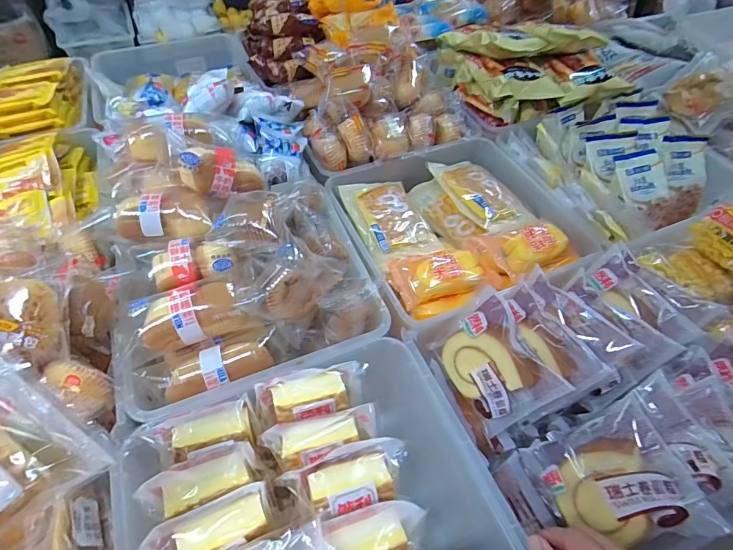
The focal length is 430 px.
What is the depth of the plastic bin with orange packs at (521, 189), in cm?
57.7
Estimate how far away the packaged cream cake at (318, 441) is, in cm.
40.4
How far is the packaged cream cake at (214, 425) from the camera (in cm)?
40.8
